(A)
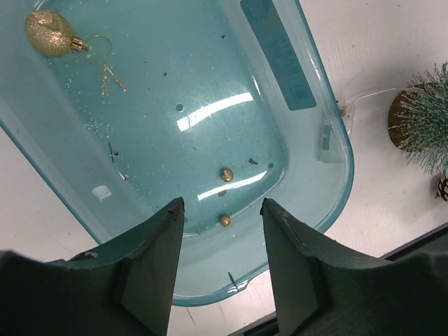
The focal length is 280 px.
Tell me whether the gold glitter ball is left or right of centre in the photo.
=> Left
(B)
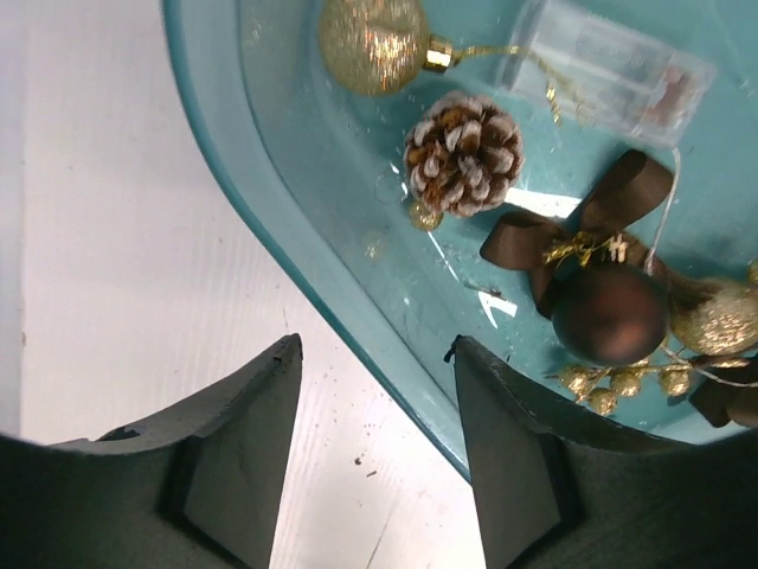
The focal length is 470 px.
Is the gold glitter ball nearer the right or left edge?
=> Right
